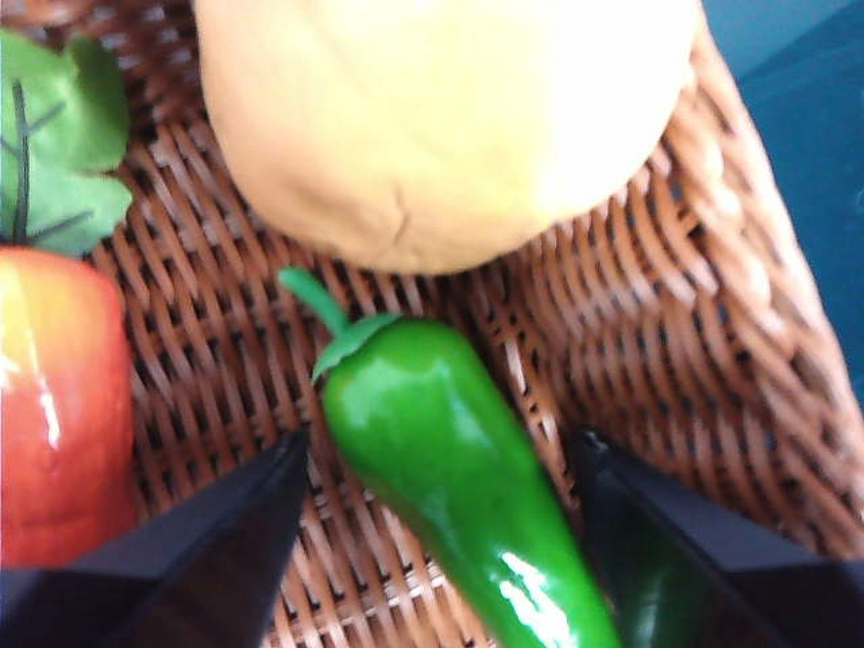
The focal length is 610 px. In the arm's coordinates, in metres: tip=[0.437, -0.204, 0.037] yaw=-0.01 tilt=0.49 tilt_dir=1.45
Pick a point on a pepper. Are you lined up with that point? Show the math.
Pepper: at (452, 478)
Going straight down, the gripper lands at: (441, 448)
Offset right in the image ≈ 0.001 m
Offset up in the image ≈ -0.004 m
Image right, in the arm's axes = (cos(yaw), sin(yaw)) = (cos(-0.01), sin(-0.01)) = (1.000, -0.010)
Image up, in the arm's axes = (-sin(yaw), cos(yaw)) = (0.010, 1.000)
Move = offset right × image right + offset up × image up = 0.001 × (1.000, -0.010) + (-0.004) × (0.010, 1.000) = (0.001, -0.004) m
New position = tip + move = (0.437, -0.204) + (0.001, -0.004) = (0.438, -0.208) m
Distance to move = √(0.001² + (-0.004)²) = 0.004 m
Lined up (within 0.02 m)? 0.004 < 0.02, so yes
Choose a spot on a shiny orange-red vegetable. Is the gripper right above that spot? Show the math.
Shiny orange-red vegetable: at (54, 407)
Going straight down, the gripper lands at: (441, 448)
Offset right in the image ≈ -0.068 m
Offset up in the image ≈ 0.010 m
Image right, in the arm's axes = (cos(yaw), sin(yaw)) = (cos(-0.01), sin(-0.01)) = (1.000, -0.010)
Image up, in the arm's axes = (-sin(yaw), cos(yaw)) = (0.010, 1.000)
Move = offset right × image right + offset up × image up = -0.068 × (1.000, -0.010) + 0.010 × (0.010, 1.000) = (-0.068, 0.011) m
New position = tip + move = (0.437, -0.204) + (-0.068, 0.011) = (0.369, -0.193) m
Distance to move = √((-0.068)² + 0.011²) = 0.069 m
Lined up (within 0.02 m)? 0.069 ≥ 0.02, so no
